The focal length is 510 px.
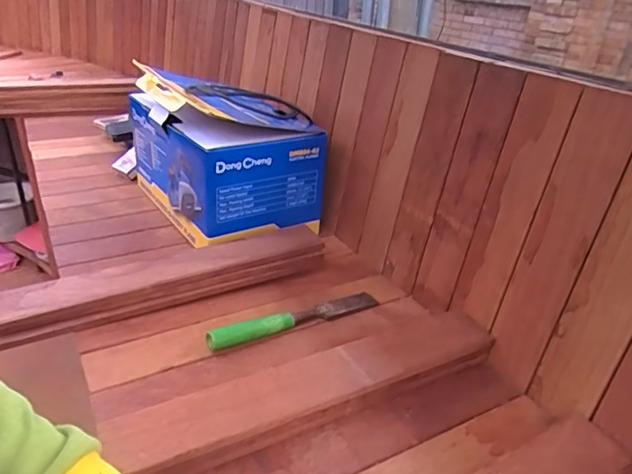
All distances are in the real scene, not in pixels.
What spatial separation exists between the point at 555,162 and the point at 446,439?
0.306m

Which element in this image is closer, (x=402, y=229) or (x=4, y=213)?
(x=402, y=229)

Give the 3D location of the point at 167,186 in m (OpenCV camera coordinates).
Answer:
(-0.240, -0.082, 0.820)

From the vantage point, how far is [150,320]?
62.5 centimetres

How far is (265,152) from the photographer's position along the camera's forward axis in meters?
0.722

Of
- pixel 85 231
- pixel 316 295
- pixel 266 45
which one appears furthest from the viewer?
pixel 266 45

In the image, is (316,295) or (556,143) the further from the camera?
(316,295)

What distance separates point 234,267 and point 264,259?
4.2cm

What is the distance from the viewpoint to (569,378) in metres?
0.519

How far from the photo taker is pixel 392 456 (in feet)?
1.559

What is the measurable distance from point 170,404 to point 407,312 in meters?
0.337

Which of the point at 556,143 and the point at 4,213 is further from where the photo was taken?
the point at 4,213

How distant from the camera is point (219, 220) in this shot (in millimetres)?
728

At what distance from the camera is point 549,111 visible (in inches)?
20.92

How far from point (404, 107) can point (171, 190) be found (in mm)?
385

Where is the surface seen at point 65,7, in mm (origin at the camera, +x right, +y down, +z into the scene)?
(-938, -861, 1893)

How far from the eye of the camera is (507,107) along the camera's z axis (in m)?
0.566

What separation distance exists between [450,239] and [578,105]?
0.714 feet

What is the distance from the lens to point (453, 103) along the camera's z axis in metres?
0.637

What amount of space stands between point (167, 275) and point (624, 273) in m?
0.501

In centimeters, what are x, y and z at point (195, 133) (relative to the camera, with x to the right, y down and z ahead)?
(-17.7, -15.1, 74.2)

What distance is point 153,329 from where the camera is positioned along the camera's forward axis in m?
0.612

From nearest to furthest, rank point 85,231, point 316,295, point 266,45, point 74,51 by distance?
point 316,295
point 85,231
point 266,45
point 74,51
